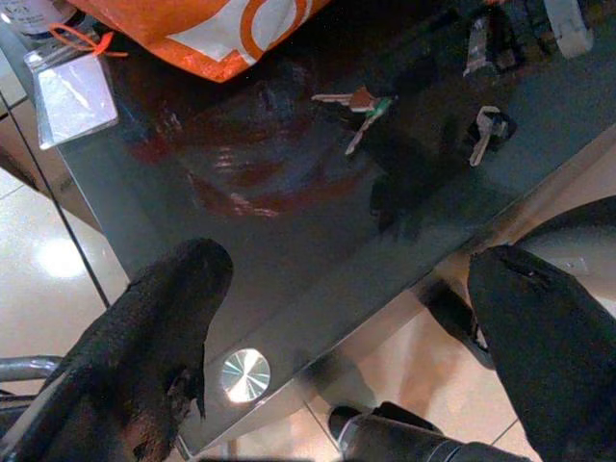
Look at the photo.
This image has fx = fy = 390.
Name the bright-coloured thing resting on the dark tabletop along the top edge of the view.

an orange bag

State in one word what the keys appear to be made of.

metal

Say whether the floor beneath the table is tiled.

yes, it is tiled

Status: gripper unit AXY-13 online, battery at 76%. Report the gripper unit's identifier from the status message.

AXY-13

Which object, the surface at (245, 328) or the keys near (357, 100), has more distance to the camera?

Probably the keys near (357, 100).

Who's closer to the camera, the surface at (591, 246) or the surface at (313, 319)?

Looks like the surface at (313, 319).

